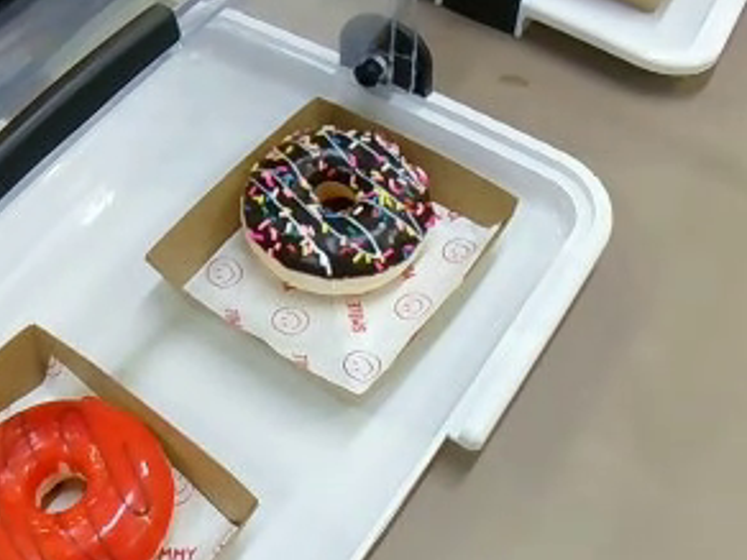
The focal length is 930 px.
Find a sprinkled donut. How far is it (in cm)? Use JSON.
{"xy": [338, 213], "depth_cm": 44.4}
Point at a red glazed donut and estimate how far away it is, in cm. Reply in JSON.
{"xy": [65, 556], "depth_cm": 35.8}
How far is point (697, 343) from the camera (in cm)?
45.2
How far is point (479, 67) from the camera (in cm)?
55.4
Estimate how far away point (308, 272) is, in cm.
43.9
